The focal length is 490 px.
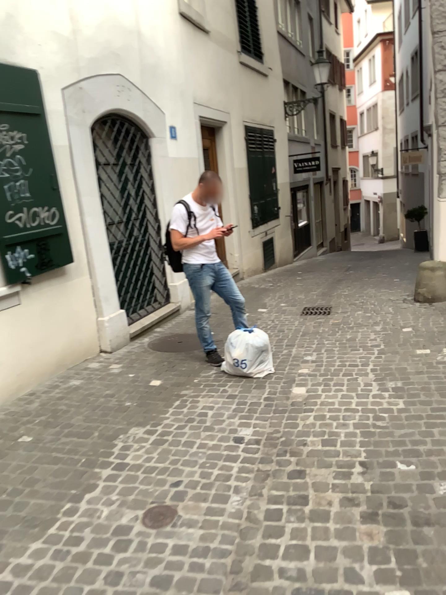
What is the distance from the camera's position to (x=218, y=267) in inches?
173

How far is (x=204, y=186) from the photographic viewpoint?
14.0 feet

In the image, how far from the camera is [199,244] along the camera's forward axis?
4.28m

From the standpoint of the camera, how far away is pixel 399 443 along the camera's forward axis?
2.77 metres

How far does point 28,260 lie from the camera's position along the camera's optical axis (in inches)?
157

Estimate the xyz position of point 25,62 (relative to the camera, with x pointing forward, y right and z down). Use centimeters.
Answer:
(412, -166, -195)

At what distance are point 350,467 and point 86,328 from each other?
3128 millimetres

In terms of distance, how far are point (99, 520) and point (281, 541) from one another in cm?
89

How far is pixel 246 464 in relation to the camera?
2.76 meters

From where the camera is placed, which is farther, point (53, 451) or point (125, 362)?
point (125, 362)

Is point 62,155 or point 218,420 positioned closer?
point 218,420

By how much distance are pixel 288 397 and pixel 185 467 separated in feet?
3.60

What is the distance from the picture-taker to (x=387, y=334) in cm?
475

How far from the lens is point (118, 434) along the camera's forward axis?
3260 mm

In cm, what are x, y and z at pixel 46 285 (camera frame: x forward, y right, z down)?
(432, -155, -9)

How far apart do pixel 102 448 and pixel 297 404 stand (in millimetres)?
1352

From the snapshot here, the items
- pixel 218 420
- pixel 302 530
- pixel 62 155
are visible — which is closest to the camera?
pixel 302 530

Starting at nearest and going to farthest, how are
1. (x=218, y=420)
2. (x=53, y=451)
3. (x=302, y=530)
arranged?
(x=302, y=530) → (x=53, y=451) → (x=218, y=420)

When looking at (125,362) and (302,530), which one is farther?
(125,362)

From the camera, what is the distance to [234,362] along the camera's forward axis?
13.5 ft

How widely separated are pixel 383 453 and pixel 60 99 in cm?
393

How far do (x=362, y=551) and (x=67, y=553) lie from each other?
1.28 meters

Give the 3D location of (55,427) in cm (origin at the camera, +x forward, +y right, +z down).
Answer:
(343, -117, 92)
